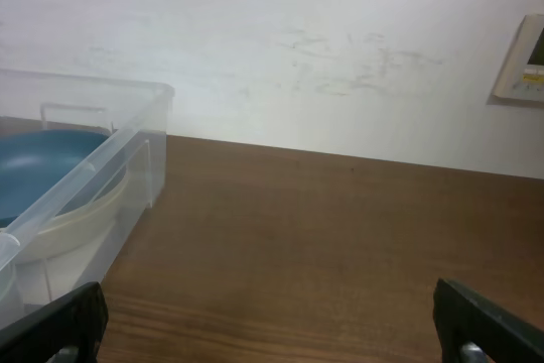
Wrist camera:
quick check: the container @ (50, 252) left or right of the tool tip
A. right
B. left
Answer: B.
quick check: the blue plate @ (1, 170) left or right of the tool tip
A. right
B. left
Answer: B.
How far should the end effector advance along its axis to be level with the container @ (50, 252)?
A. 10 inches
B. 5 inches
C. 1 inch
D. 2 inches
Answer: B.
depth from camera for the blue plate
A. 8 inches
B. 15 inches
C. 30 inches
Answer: B.
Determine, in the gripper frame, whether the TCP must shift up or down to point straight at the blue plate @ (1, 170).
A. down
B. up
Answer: A.
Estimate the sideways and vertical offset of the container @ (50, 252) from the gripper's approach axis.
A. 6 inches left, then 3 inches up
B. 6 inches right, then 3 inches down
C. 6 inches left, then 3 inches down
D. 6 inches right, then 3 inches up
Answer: C.
